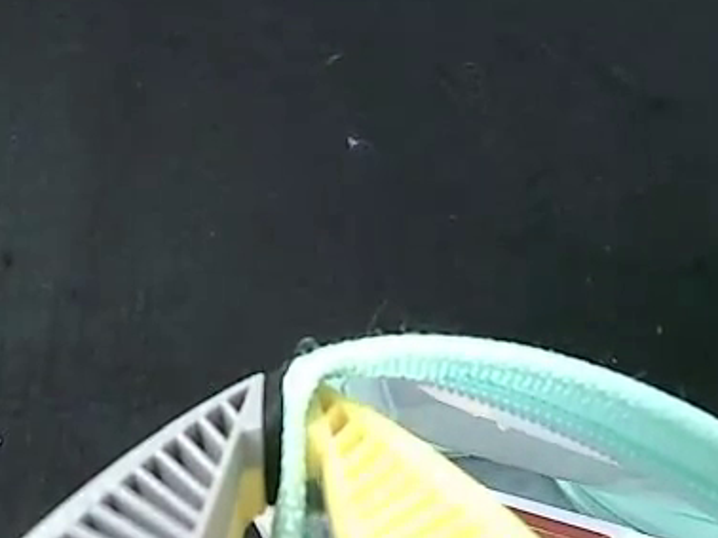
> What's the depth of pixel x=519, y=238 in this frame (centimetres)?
30.8 centimetres
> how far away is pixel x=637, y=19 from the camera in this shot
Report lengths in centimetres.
33.3 centimetres
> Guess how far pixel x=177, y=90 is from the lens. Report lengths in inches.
12.5 inches
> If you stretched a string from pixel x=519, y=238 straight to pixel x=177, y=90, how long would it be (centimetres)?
13.6 centimetres
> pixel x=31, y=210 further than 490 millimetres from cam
No
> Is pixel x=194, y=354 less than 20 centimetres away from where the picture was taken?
No
